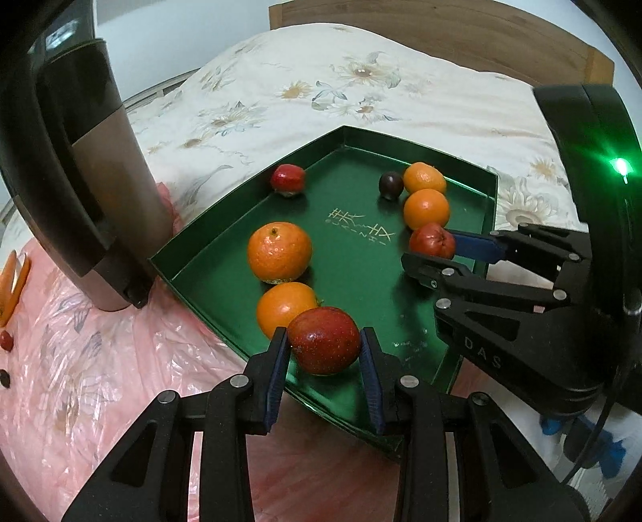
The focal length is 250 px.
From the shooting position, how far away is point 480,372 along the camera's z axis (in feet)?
0.409

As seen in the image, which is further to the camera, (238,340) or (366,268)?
(366,268)

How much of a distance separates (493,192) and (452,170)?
5.9 cm

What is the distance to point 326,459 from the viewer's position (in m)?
0.098

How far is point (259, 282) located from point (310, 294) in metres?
0.062

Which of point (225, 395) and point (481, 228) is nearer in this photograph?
point (225, 395)

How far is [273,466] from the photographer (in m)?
0.092

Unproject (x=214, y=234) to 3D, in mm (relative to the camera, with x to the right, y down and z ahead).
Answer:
(-99, -34, 211)

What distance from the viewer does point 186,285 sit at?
7.19 inches

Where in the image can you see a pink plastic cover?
(80, 361)

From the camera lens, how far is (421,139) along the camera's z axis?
12.81 inches

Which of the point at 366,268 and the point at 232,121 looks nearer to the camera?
the point at 366,268

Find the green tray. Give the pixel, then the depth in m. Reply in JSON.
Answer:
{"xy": [225, 200], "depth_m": 0.207}

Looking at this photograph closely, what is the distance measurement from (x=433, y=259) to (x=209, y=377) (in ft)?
0.497

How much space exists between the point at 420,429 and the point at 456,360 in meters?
0.079

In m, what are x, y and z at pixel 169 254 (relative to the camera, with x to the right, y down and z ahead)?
(-0.127, -0.013, 0.177)

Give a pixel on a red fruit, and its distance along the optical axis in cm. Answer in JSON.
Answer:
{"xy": [323, 339], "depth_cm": 9.9}

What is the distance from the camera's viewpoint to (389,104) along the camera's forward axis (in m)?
0.417

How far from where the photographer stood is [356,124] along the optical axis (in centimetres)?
35.3

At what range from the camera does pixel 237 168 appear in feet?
0.921
